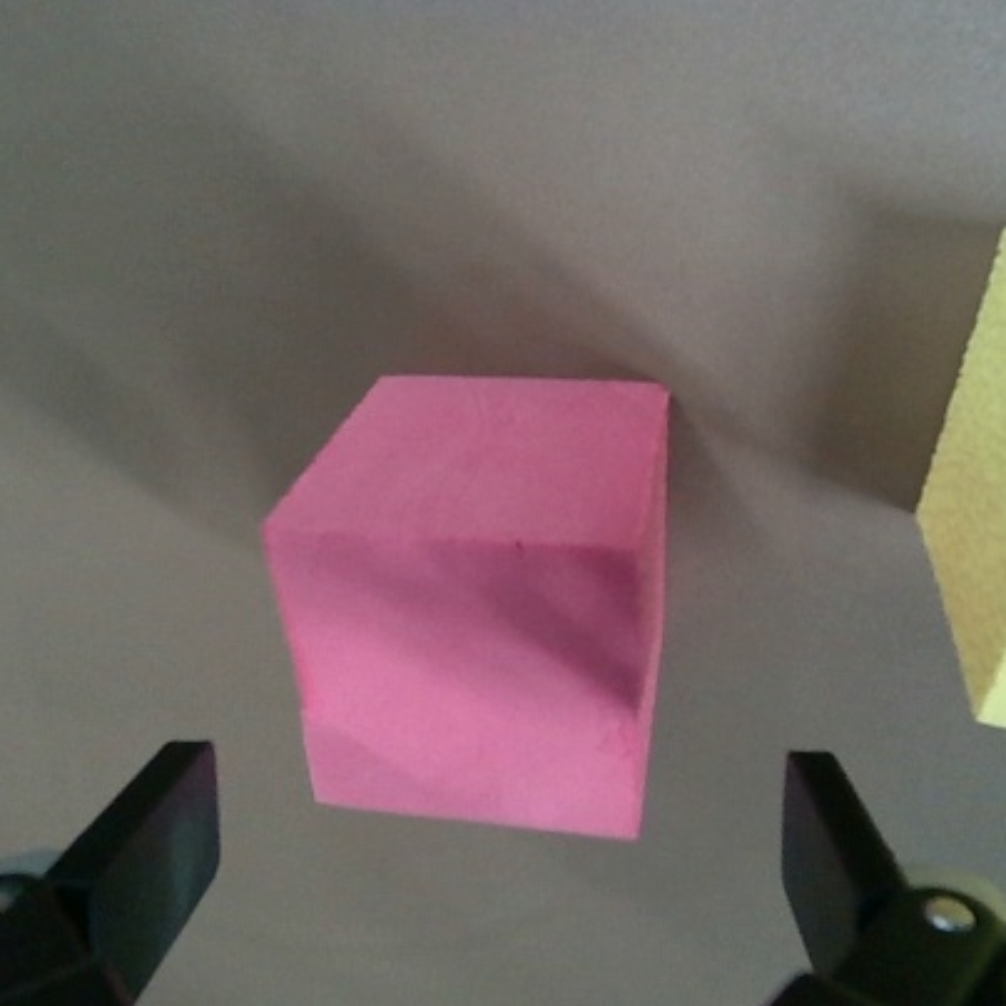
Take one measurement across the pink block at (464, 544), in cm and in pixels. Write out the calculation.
Real span ≈ 8.1 cm
Edge pixels: (457, 816), (469, 378)
Apparent span = √((469 − 457)² + (816 − 378)²) = 438 px
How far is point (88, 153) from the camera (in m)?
0.19
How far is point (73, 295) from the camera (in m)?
0.20
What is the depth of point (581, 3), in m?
0.16
